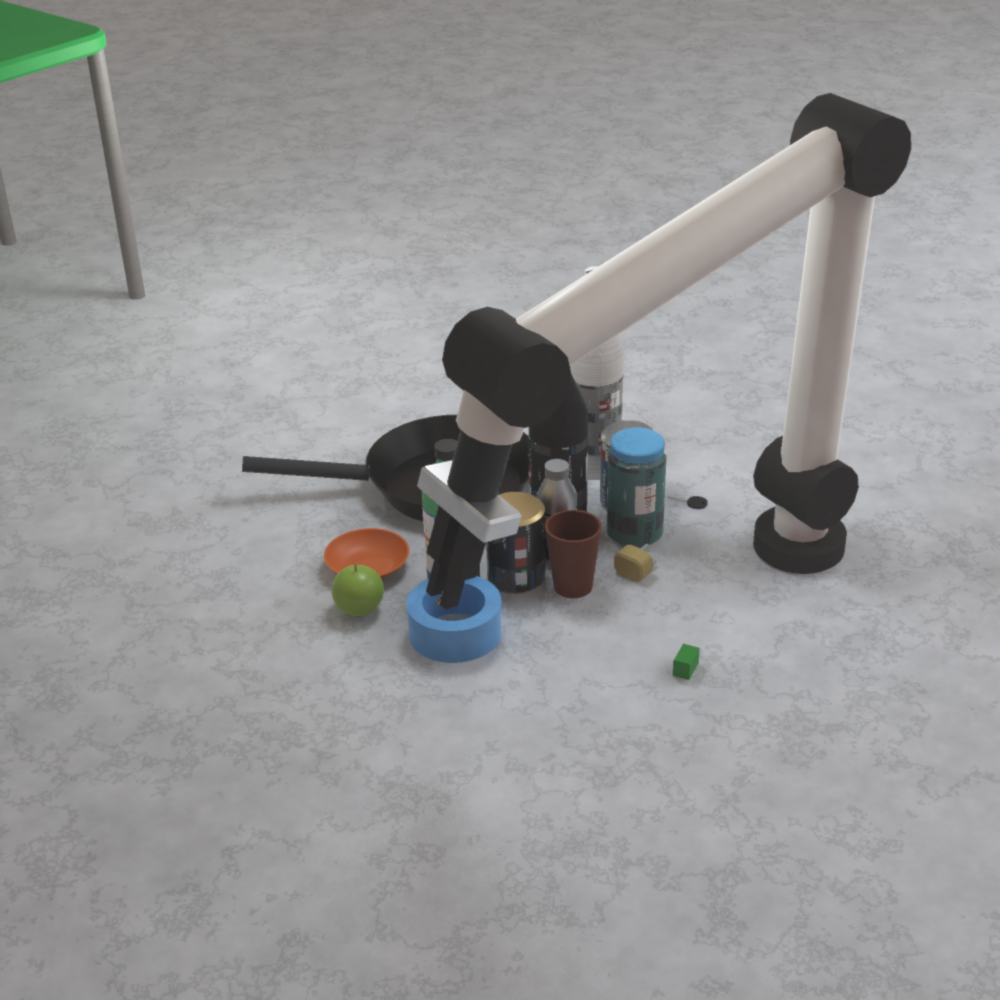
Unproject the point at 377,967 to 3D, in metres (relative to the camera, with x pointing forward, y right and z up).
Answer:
(1.411, -0.115, -0.439)

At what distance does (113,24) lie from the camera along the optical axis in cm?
402.6

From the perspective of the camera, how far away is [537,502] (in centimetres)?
186.1

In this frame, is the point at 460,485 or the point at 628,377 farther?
the point at 628,377

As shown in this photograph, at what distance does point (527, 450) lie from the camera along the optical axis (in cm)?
210.9

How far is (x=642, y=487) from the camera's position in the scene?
190.6 cm

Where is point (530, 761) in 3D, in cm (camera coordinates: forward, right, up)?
(163.7, 3.3, -28.5)

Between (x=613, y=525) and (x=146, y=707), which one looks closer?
(x=146, y=707)

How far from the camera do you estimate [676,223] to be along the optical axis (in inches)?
61.12

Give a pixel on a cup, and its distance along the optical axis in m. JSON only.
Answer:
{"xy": [573, 551], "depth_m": 1.827}

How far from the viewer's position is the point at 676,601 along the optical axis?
186.7 centimetres

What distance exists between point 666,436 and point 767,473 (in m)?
0.326

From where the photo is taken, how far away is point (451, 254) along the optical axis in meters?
2.744

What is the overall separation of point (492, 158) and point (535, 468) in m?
1.391

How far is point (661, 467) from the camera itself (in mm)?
1906

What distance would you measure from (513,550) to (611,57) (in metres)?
2.183

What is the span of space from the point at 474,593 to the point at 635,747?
299 millimetres
